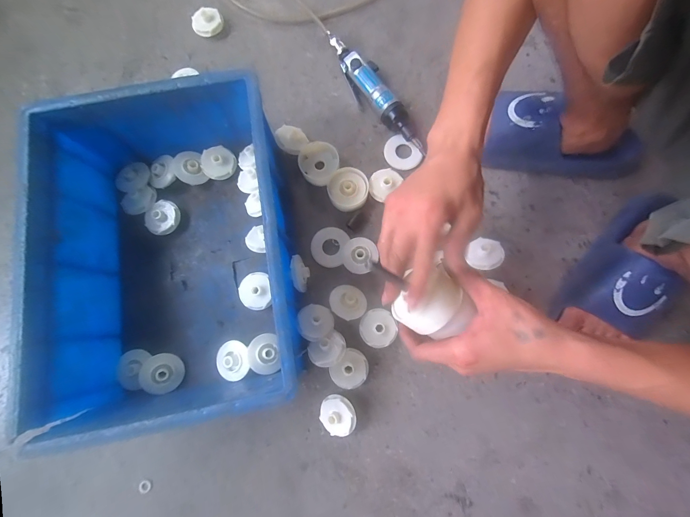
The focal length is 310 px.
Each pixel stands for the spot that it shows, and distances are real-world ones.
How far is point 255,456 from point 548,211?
23.01 inches

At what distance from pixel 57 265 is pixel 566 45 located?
1.978 ft

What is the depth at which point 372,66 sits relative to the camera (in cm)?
52.7

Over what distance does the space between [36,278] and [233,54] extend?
47.8 cm

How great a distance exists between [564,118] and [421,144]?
7.45 inches

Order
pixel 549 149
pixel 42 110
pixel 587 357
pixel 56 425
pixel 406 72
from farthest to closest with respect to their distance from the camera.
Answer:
1. pixel 406 72
2. pixel 549 149
3. pixel 42 110
4. pixel 56 425
5. pixel 587 357

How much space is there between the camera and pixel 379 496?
42.9cm

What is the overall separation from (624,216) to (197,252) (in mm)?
657

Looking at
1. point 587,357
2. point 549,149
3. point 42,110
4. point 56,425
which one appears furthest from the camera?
point 549,149

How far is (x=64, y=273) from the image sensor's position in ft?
1.314

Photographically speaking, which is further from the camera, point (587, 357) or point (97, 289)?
point (97, 289)

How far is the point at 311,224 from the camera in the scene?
49.2 cm

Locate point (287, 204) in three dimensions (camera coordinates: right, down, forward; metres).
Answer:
(-0.092, -0.086, 0.499)

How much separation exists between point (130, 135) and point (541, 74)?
67.9 centimetres

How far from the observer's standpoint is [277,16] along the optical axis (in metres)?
0.583

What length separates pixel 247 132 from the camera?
19.43 inches

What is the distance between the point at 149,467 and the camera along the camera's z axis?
0.443m

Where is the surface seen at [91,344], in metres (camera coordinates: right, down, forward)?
(-0.340, 0.116, 0.420)

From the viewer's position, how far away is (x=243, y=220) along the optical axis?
50.0 centimetres

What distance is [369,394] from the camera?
1.486ft

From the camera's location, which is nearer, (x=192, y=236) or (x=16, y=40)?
(x=192, y=236)

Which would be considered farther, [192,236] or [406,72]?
[406,72]

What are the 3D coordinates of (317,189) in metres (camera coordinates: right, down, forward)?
(-0.045, -0.114, 0.513)
